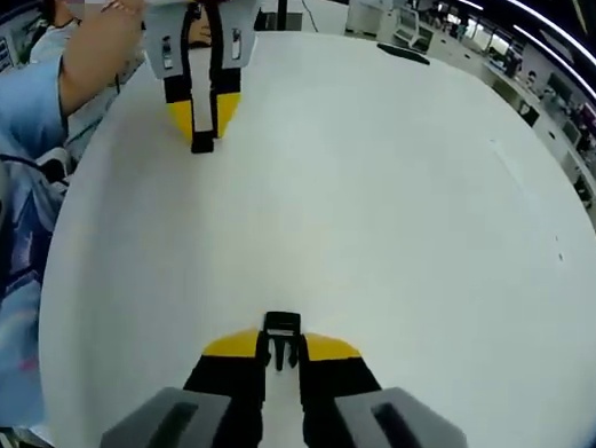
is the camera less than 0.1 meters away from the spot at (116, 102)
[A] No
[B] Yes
A
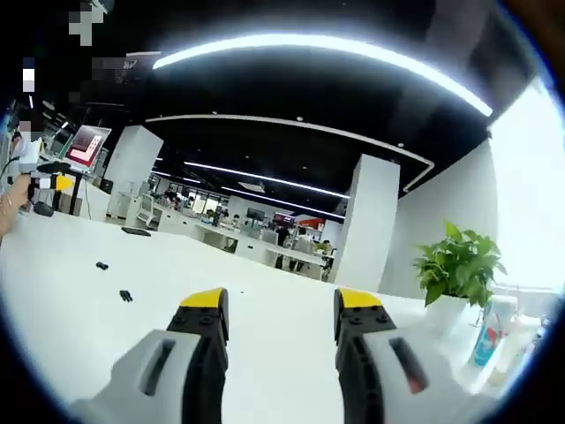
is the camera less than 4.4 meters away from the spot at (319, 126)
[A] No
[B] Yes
B
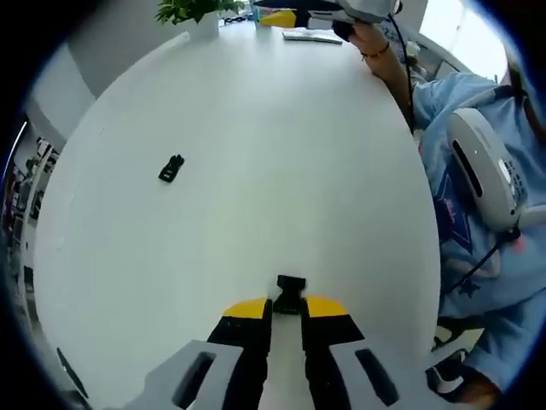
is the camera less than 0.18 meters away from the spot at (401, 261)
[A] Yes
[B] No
A
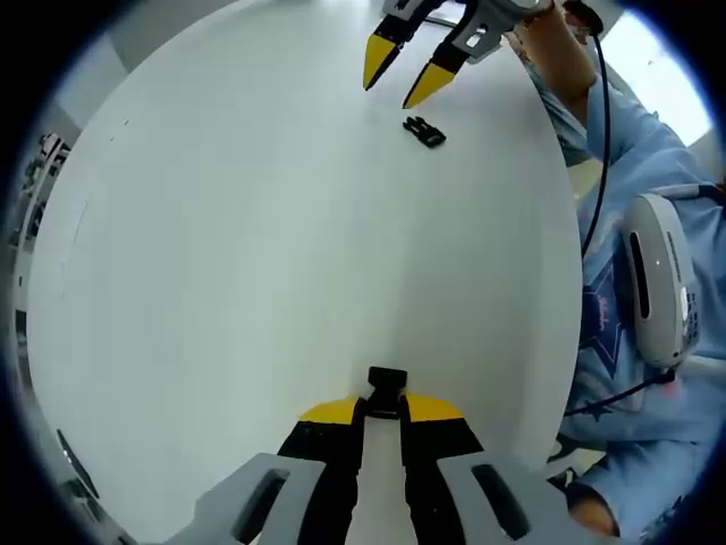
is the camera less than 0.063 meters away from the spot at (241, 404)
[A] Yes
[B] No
B
